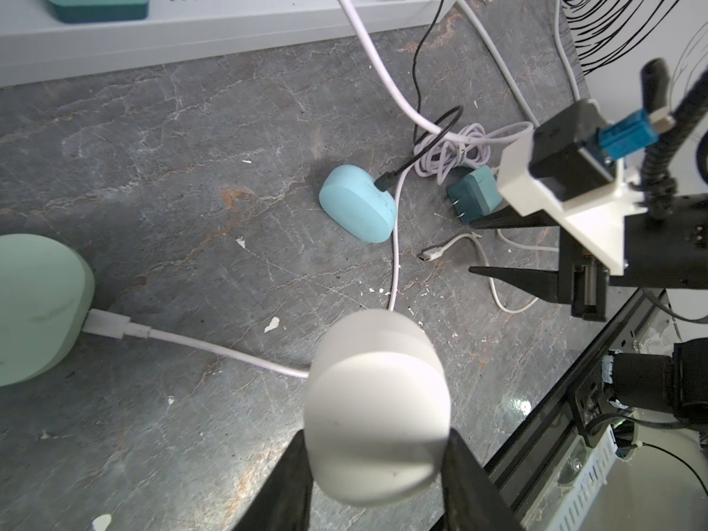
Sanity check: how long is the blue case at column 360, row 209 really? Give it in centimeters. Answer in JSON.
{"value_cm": 5.7}
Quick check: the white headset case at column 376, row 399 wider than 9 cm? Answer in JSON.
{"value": false}
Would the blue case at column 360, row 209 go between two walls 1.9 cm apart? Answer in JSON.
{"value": false}
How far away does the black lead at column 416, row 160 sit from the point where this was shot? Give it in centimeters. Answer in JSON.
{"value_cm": 25.9}
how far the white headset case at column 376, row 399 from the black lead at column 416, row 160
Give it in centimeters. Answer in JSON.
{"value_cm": 22.2}
